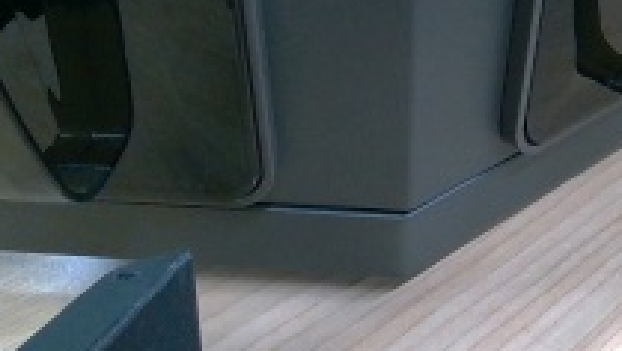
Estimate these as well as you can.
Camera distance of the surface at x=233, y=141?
Close to 13.6 cm.
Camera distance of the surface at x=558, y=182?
It's 18.5 cm away.
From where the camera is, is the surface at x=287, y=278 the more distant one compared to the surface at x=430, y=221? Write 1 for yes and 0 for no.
1
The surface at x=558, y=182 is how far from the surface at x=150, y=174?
11.4 cm
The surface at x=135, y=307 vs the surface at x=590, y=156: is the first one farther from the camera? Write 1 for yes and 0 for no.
0
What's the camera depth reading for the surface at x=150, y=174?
14.3 cm or so.
